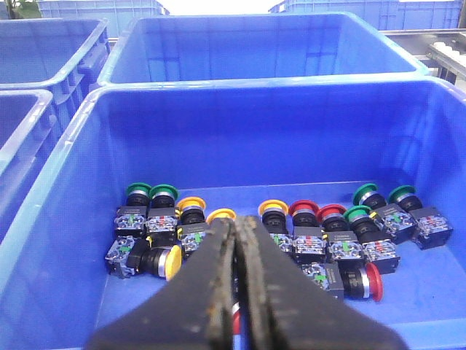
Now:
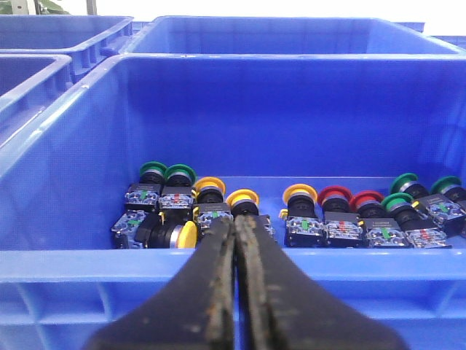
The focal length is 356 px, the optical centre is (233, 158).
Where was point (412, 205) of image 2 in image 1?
[370, 215]
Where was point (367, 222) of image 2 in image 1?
[330, 236]
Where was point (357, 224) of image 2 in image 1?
[322, 237]
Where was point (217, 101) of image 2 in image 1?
[194, 125]
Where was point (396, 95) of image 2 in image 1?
[359, 113]
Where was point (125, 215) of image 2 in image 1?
[116, 242]
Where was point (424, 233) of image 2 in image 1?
[378, 245]
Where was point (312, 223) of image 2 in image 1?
[282, 239]
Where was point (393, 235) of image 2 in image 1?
[352, 247]
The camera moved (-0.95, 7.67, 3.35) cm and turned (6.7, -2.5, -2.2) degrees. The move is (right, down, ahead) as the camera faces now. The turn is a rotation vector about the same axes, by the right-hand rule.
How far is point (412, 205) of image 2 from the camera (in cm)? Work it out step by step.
Same point in image 1: (370, 215)
Lens distortion: small
Corrected for the turn = (370, 215) rotated by (-6.7, 2.5, 2.2) degrees = (389, 266)
Parallax in y = 266 - 205 = 61 px
Pixels from centre = 266 - 158 = 108 px
Depth = (focal length × move down - pixels from centre × move ahead) / parallax = (356 × 7.67 - 108 × 3.35) / 61 = (2730.52 - 361.8) / 61 = 2368.72 / 61 = 38.8 cm
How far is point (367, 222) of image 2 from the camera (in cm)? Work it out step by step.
Same point in image 1: (330, 236)
Lens distortion: small
Corrected for the turn = (330, 236) rotated by (-6.7, 2.5, 2.2) degrees = (347, 287)
Parallax in y = 287 - 222 = 65 px
Pixels from centre = 287 - 158 = 129 px
Depth = (focal length × move down - pixels from centre × move ahead) / parallax = (356 × 7.67 - 129 × 3.35) / 65 = (2730.52 - 432.15) / 65 = 2298.37 / 65 = 35.4 cm
